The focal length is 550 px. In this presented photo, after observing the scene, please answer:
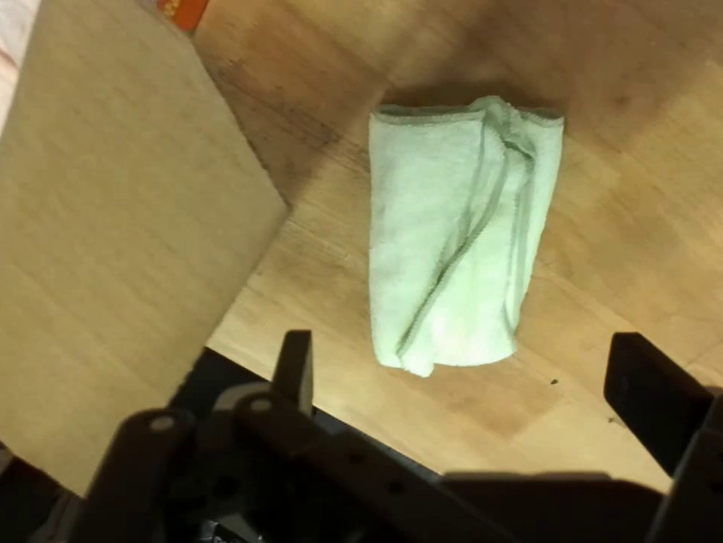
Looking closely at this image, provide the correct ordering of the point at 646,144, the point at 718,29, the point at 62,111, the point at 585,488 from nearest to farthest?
the point at 585,488 < the point at 62,111 < the point at 718,29 < the point at 646,144

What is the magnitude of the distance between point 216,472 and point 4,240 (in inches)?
6.11

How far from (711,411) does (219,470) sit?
102mm

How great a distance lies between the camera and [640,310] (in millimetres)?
404

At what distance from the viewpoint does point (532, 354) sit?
1.428 feet

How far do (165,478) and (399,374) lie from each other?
0.38 metres

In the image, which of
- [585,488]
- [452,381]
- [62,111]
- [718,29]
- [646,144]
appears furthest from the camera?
[452,381]

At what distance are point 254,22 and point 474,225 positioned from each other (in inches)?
7.12

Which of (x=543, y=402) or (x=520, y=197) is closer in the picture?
(x=520, y=197)

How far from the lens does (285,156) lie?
1.215ft

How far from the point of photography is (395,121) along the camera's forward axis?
0.31 meters

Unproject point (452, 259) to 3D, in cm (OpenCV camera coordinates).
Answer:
(5.9, -0.8, 36.2)

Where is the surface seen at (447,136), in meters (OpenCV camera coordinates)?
(0.047, -0.074, 0.305)

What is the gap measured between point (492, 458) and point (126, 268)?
407mm

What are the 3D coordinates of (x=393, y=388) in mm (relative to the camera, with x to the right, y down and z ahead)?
(27, 99, 469)

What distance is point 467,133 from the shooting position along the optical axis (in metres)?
0.30

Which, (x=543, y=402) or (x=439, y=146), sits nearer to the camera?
(x=439, y=146)

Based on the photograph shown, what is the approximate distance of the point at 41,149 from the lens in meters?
0.19

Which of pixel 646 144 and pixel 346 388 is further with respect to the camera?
pixel 346 388

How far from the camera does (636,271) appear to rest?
388 millimetres

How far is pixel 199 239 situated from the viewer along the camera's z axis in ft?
0.56

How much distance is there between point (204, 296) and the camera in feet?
0.59

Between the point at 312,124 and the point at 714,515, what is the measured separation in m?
0.32
